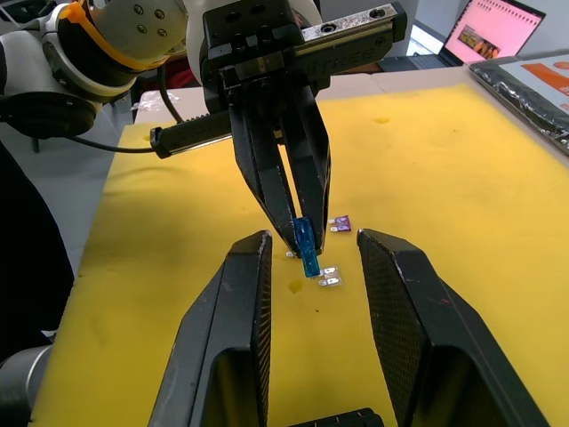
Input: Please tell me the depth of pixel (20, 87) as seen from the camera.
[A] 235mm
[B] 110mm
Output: [A] 235mm
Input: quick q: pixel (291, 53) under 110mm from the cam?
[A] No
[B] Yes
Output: [A] No
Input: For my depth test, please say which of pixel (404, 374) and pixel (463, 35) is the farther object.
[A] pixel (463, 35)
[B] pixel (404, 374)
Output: [A] pixel (463, 35)
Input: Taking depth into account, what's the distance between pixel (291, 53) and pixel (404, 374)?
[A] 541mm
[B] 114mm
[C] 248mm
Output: [B] 114mm
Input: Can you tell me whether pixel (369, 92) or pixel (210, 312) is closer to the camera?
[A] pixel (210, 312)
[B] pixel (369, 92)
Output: [A] pixel (210, 312)
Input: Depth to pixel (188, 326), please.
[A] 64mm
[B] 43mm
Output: [A] 64mm
